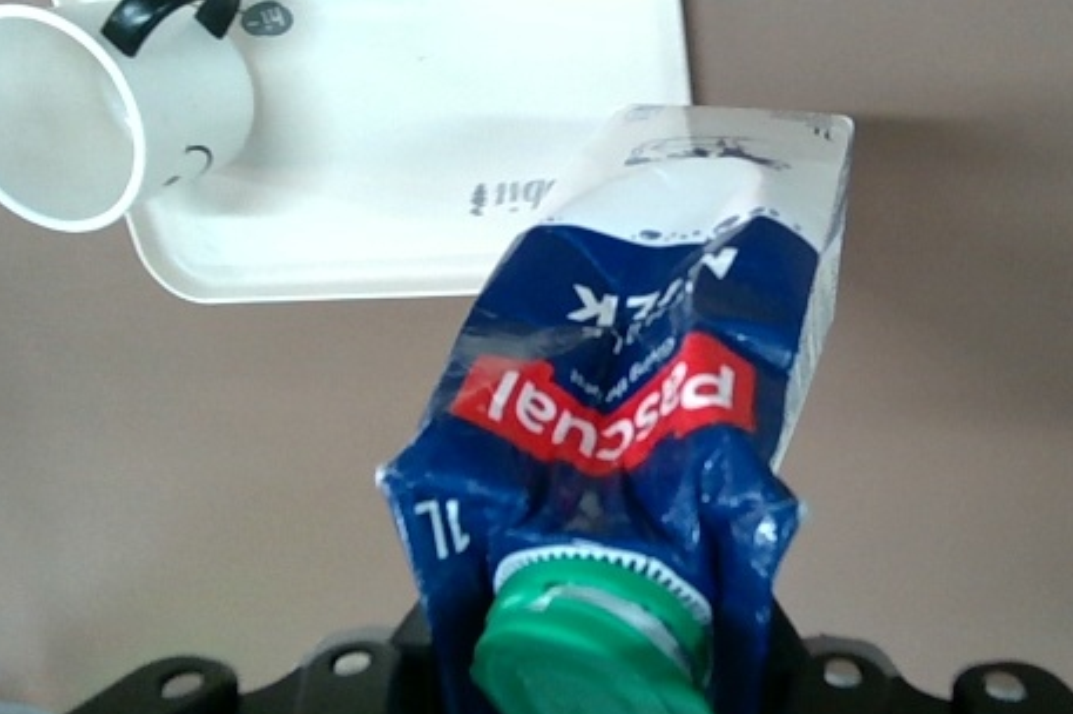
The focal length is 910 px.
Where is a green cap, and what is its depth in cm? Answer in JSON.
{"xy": [590, 654], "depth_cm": 11.0}
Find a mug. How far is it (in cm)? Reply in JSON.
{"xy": [85, 109], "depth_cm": 43.7}
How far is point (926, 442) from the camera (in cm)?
45.2
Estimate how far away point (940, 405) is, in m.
0.443
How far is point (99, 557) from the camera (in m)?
0.592
